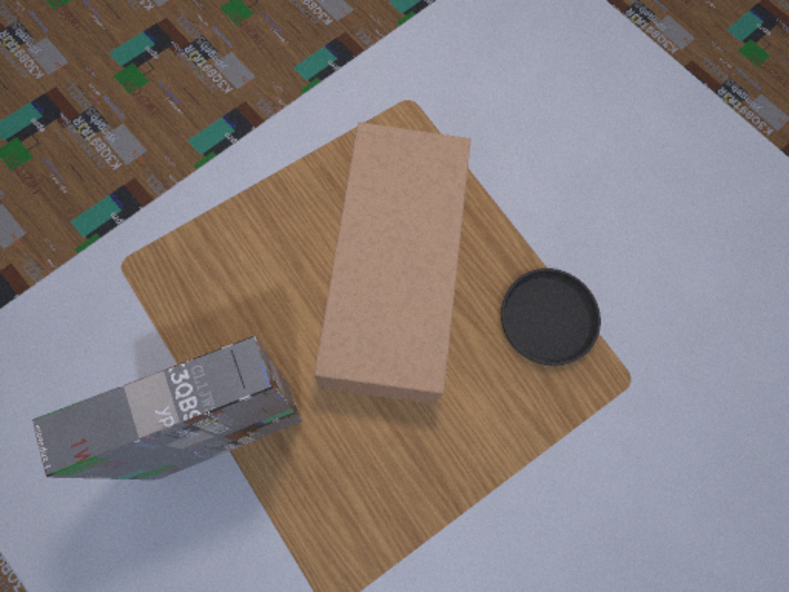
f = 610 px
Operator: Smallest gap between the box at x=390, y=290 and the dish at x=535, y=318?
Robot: Approximately 4 cm
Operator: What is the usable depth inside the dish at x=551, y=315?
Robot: Approximately 1 cm
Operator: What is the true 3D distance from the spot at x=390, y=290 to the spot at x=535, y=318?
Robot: Approximately 13 cm
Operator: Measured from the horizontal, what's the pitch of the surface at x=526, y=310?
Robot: Approximately 0°
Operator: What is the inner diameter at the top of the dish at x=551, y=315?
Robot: Approximately 7 cm
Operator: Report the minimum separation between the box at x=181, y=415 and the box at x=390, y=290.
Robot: Approximately 2 cm
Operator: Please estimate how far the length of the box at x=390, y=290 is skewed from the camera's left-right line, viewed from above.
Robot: Approximately 82°
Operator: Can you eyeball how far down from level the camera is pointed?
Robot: Approximately 72°
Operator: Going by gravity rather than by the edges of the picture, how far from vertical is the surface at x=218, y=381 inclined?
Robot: Approximately 90°
